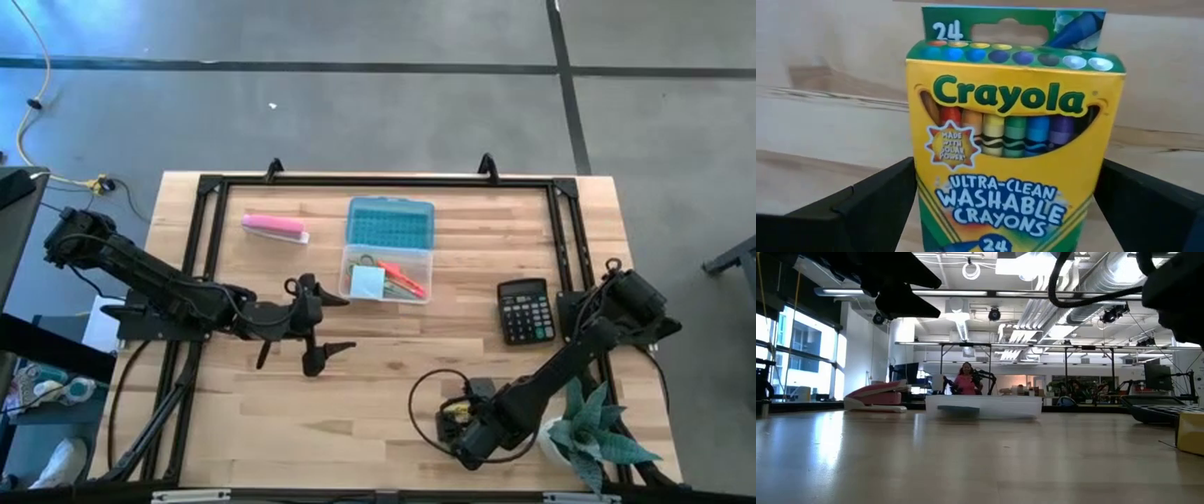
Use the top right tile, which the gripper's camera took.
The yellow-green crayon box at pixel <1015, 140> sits 0.029 m from the gripper's fingertips.
